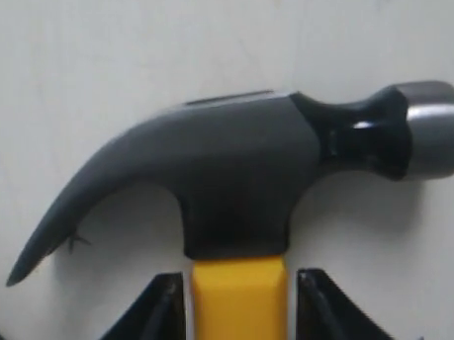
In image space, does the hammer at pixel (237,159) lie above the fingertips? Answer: Yes
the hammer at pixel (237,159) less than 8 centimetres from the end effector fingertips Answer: Yes
